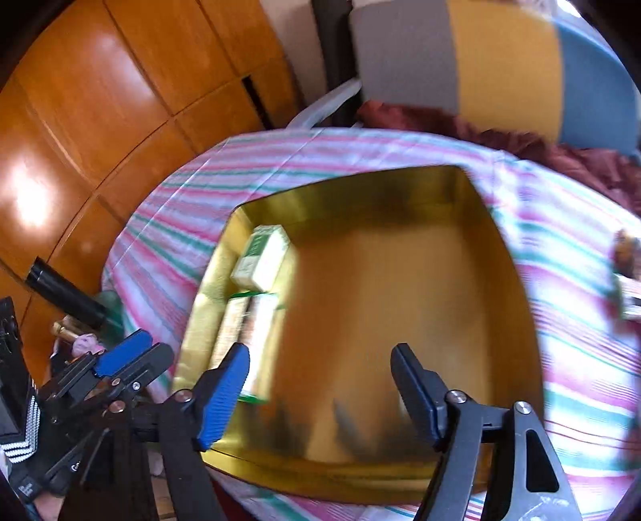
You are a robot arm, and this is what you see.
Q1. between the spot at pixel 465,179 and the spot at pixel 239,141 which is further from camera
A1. the spot at pixel 239,141

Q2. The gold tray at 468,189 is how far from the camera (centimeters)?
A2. 20.3 centimeters

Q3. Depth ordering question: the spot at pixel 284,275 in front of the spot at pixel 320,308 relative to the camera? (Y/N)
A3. N

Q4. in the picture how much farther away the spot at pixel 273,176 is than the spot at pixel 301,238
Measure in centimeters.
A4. 11.1 centimeters

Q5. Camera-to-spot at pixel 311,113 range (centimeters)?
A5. 59.2 centimeters

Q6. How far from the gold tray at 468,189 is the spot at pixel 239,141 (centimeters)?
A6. 61.2 centimeters

